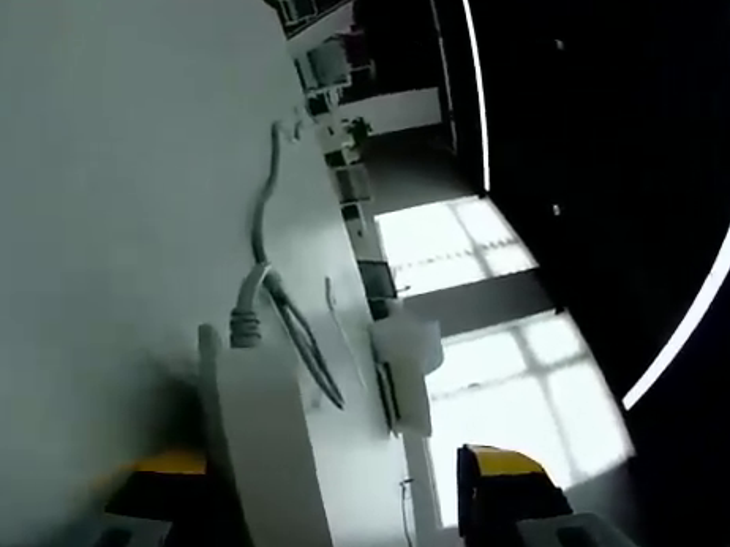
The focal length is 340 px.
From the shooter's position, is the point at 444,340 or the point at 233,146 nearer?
the point at 233,146

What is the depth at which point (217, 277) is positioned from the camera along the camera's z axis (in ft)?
0.545

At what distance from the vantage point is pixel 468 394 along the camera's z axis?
9.132ft

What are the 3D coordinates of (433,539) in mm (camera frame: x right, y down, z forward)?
(583, 2009, 1900)

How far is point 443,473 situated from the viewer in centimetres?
231.1

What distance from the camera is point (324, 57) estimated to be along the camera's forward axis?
247.4 cm

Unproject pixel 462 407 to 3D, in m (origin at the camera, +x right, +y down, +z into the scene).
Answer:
(0.885, 1.168, 2.704)

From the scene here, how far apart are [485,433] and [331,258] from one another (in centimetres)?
257.5

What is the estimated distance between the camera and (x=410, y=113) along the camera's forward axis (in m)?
5.507

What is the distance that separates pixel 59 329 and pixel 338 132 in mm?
3200

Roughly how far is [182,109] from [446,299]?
3585 millimetres

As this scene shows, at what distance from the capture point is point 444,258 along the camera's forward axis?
410.8 centimetres

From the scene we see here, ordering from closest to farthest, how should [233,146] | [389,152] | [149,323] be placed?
[149,323] → [233,146] → [389,152]

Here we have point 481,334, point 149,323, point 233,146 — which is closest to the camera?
point 149,323

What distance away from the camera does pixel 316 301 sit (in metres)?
0.407

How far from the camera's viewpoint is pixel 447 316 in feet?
11.159

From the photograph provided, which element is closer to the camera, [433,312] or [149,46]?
[149,46]

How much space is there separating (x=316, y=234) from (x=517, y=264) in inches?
150.31

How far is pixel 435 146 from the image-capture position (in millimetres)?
6372

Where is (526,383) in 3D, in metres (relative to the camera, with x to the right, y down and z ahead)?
(1.527, 0.987, 2.711)

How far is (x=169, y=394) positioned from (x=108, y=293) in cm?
4.5

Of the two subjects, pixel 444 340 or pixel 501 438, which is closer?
pixel 501 438

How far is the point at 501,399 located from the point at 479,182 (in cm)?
370.0
